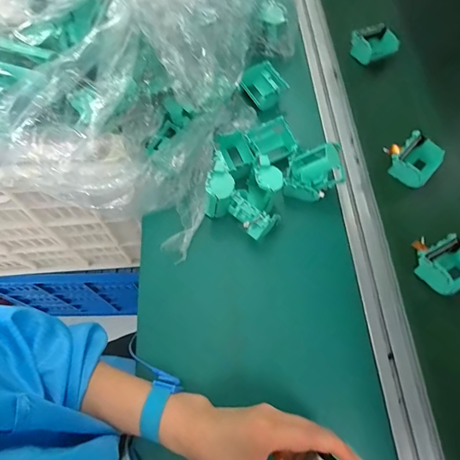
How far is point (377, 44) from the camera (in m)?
0.619
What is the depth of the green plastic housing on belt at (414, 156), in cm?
52.5
